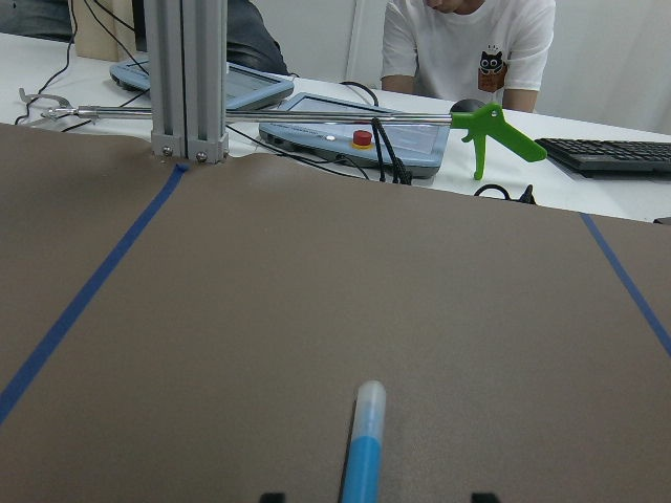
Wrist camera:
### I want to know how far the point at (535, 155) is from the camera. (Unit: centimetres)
about 76 centimetres

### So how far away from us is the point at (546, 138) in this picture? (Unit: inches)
about 37 inches

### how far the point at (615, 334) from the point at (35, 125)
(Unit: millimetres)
about 781 millimetres

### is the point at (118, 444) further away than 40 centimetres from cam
no

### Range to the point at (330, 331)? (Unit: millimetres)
about 311 millimetres

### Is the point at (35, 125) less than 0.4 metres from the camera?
no

